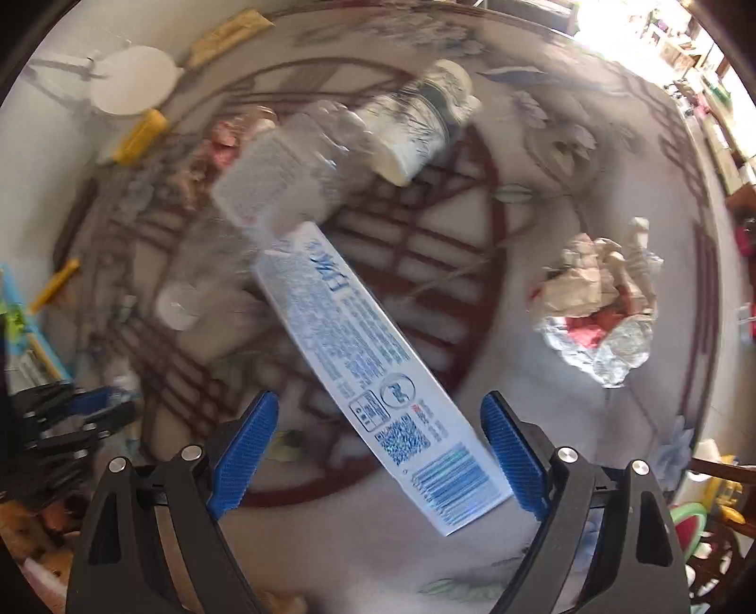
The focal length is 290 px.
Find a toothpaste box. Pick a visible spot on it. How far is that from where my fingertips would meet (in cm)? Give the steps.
Where the fingertips would meet: pixel (381, 398), depth ≈ 12.9 cm
Toothpaste box: pixel (363, 361), depth ≈ 10.5 cm
Ahead = object depth - fingertip depth = 10.5 - 12.9 = -2.4 cm
Right of the fingertips ≈ -0.7 cm
Down from the fingertips ≈ -2.1 cm
Total distance = sqrt(ahead^2 + right^2 + down^2) = sqrt((-2.4)^2 + (-0.7)^2 + (-2.1)^2) = 3.3 cm
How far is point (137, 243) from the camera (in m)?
0.202
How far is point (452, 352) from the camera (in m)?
0.148
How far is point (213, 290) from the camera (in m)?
0.152
